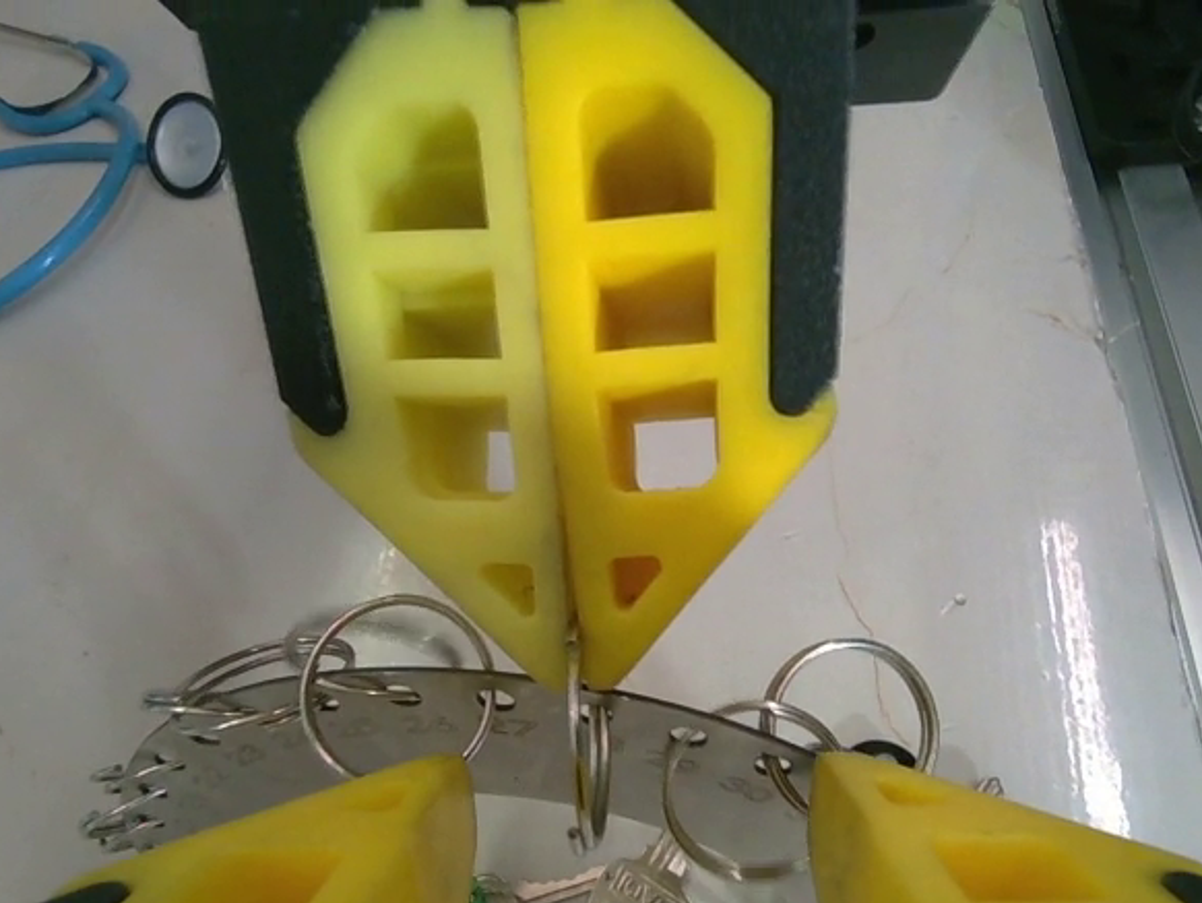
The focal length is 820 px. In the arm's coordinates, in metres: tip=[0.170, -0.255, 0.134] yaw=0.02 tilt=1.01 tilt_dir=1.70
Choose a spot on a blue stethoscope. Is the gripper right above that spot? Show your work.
Blue stethoscope: pixel (182, 156)
Going straight down, the gripper lands at: (680, 844)
Error right in the picture ≈ -0.229 m
Error up in the picture ≈ 0.311 m
Picture right, in the arm's axes = (cos(yaw), sin(yaw)) = (cos(0.02), sin(0.02)) = (1.000, 0.020)
Picture up, in the arm's axes = (-sin(yaw), cos(yaw)) = (-0.020, 1.000)
Move = error right * picture right + error up * picture up = -0.229 * (1.000, 0.020) + 0.311 * (-0.020, 1.000) = (-0.235, 0.306) m
New position = tip + move = (0.170, -0.255) + (-0.235, 0.306) = (-0.065, 0.051) m
Length of the move = sqrt((-0.235)^2 + 0.306^2) = 0.386 m
Lined up (within 0.02 m)? 0.386 >= 0.02, so no
